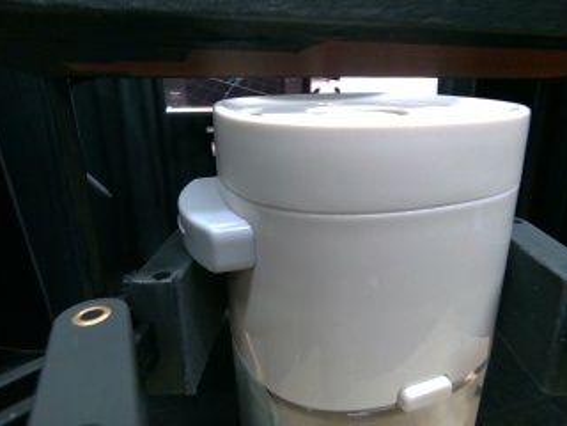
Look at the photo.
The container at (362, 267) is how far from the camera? The depth is 65 millimetres.
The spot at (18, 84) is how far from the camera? The depth is 1109 millimetres.
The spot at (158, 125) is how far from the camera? The depth is 1798 millimetres.
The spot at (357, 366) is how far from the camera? The depth is 70 millimetres.
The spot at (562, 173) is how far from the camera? The depth is 1163 millimetres.
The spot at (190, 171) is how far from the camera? The depth is 1886 millimetres.
